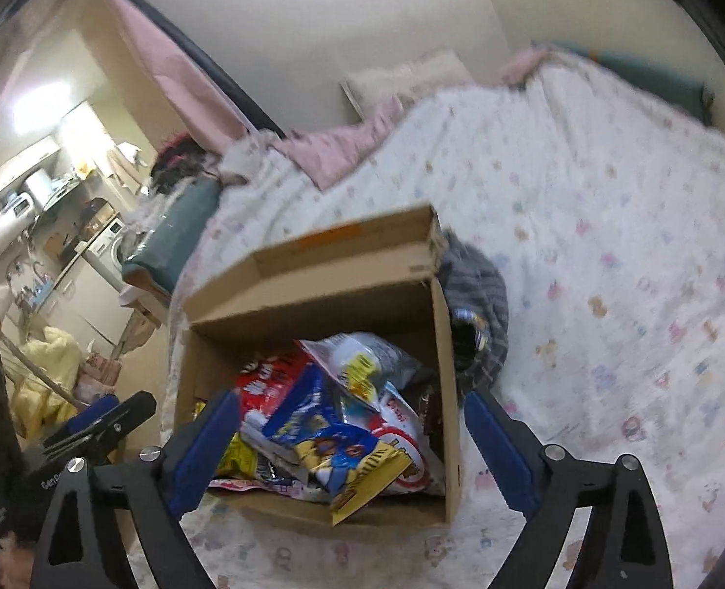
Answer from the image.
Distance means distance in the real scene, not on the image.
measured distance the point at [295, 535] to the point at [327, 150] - 895 mm
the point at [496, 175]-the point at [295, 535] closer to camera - The point at [295, 535]
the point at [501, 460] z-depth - 78 mm
